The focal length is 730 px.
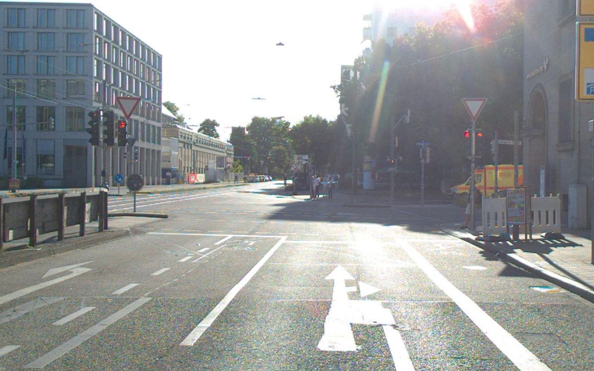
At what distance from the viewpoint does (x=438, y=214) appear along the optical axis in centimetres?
3419

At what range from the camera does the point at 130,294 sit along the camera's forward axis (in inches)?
384

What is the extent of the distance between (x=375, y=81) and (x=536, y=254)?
190 feet

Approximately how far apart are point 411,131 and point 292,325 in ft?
174

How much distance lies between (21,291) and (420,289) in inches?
213

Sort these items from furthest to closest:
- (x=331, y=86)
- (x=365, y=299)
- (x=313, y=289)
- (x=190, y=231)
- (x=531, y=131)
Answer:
(x=331, y=86) > (x=531, y=131) > (x=190, y=231) > (x=313, y=289) > (x=365, y=299)

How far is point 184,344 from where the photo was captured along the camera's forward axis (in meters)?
6.80

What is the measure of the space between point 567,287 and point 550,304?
6.00ft

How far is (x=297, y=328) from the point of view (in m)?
7.66

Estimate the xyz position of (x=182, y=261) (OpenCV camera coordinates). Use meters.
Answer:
(-2.09, 1.32, 13.60)

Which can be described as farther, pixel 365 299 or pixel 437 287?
pixel 437 287

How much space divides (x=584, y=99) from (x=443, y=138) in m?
45.3

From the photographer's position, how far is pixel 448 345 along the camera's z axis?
692 centimetres

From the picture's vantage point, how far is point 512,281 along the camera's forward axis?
11.7 meters

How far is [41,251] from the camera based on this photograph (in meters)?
13.9

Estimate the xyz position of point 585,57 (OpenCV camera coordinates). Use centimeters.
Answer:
(522, -222, 1292)

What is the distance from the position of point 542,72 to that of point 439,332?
21.4 m

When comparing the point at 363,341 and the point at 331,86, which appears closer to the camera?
the point at 363,341

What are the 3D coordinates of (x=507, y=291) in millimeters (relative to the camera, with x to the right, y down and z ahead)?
(3073, 1473, 10511)

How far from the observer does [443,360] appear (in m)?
6.26

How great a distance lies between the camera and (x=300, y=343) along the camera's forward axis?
6.85m

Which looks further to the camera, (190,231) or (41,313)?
(190,231)

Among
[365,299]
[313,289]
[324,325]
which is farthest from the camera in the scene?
[313,289]
